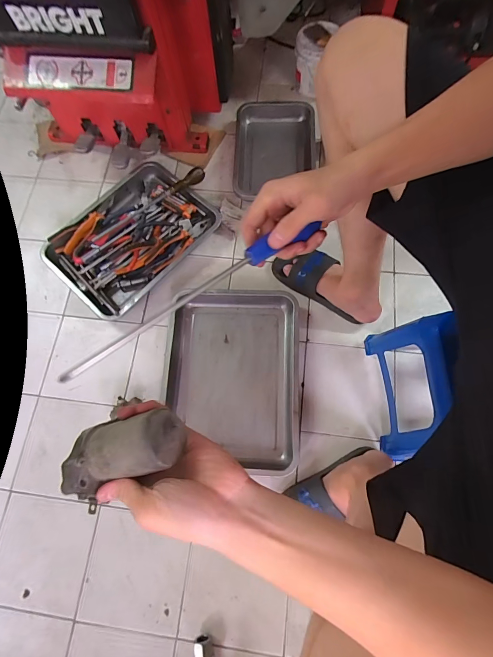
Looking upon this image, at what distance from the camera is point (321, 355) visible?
764mm

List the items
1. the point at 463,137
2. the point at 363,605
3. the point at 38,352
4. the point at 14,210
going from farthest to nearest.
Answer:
the point at 14,210 > the point at 38,352 > the point at 463,137 > the point at 363,605

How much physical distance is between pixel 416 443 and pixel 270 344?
35.3cm

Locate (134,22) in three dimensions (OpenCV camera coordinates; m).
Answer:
(-0.206, -0.565, 0.603)

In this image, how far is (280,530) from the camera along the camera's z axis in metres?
0.249

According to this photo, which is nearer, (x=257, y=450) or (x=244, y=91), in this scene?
(x=257, y=450)

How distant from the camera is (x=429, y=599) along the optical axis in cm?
22.0

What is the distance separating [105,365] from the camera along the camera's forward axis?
77.6 cm

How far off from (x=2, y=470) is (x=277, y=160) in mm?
1035

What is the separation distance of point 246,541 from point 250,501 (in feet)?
0.089

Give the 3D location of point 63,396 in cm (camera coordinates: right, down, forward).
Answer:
(-42.2, 15.7, 75.6)

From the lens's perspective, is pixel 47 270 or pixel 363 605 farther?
pixel 47 270

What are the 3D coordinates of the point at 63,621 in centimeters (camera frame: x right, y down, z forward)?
(-35.2, 56.4, 63.0)

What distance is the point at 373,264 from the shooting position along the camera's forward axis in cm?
62.6

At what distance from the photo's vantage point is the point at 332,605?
227 mm

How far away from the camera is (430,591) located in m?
0.224

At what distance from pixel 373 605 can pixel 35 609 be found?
73.9 centimetres

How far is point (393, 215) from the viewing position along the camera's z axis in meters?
0.450

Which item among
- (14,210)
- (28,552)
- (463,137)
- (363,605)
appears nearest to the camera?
(363,605)

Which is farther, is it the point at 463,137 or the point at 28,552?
the point at 28,552

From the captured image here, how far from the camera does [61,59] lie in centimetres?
68.3

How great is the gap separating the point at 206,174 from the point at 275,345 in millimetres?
506

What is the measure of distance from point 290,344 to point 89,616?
2.202 ft
